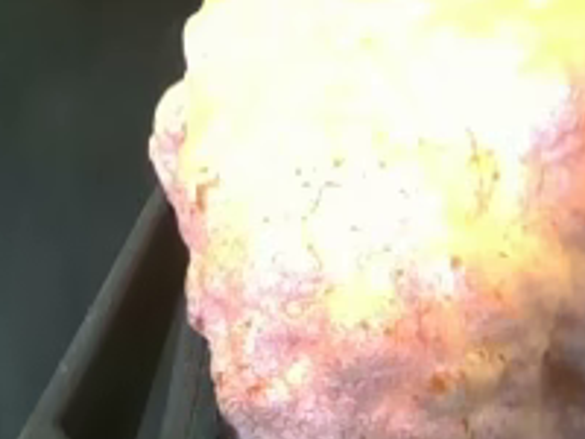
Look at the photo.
From the viewpoint of this photo, the orange-brown bun at <448, 206> is 0.072 meters away.
The vector from the surface at <349, 314> to the orange-brown bun at <448, 206> has a length of 0.011 meters.
The surface at <554, 273> has a depth from the camera of 0.072 meters.
Of the surface at <121, 100> and the surface at <188, 136>, the camera is farther from the surface at <121, 100>.
By my estimate, the surface at <472, 335> is 0.072 meters from the camera.
The distance between the lens and the surface at <437, 182> is 0.072 meters.
